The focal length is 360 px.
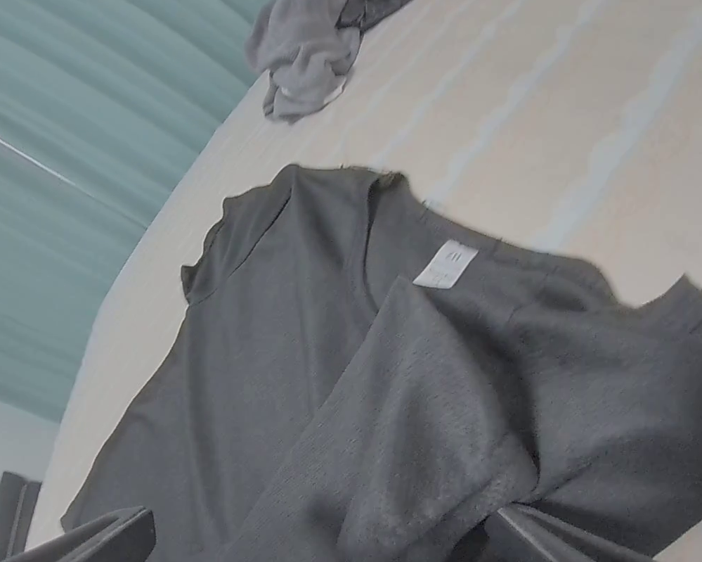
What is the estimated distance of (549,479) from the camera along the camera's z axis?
3.22 inches

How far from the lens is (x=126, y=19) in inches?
45.26

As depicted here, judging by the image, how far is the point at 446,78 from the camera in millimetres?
253

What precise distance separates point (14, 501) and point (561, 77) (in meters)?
2.656

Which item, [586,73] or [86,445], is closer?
[586,73]

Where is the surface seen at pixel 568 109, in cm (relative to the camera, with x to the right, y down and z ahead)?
(10.6, -8.5, 15.9)

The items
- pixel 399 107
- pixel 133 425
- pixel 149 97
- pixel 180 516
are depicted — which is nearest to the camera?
pixel 180 516

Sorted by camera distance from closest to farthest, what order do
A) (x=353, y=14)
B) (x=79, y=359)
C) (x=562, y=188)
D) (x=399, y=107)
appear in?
(x=562, y=188) → (x=399, y=107) → (x=353, y=14) → (x=79, y=359)

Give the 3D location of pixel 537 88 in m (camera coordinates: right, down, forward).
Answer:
(0.102, -0.106, 0.181)

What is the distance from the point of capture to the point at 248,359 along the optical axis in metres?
0.227

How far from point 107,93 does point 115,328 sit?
1.160 metres

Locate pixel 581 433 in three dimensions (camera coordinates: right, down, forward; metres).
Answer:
(0.062, 0.038, 0.084)

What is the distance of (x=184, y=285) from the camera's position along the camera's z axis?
0.380m

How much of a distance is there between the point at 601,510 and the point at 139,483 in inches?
12.96

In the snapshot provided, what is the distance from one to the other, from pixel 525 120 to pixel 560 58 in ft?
0.176

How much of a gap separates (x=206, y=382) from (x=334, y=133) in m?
0.251

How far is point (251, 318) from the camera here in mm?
254

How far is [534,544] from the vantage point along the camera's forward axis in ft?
0.204

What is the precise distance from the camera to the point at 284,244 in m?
0.275

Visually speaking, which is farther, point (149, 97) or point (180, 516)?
point (149, 97)

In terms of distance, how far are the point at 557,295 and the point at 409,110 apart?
201mm

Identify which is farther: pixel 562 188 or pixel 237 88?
pixel 237 88

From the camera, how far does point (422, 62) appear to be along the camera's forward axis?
11.59 inches
